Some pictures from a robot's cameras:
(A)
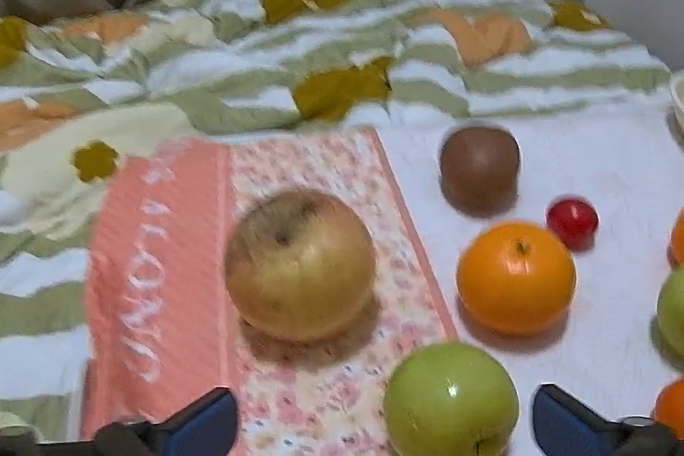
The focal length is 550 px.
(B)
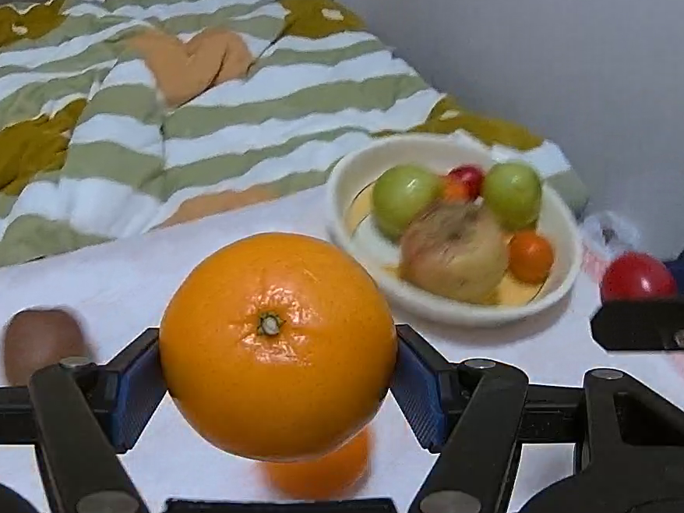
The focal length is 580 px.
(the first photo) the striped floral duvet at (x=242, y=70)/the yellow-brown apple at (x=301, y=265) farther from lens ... striped floral duvet
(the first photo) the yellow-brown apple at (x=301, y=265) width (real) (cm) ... 6.9
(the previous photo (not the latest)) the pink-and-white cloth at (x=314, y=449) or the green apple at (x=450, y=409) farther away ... pink-and-white cloth
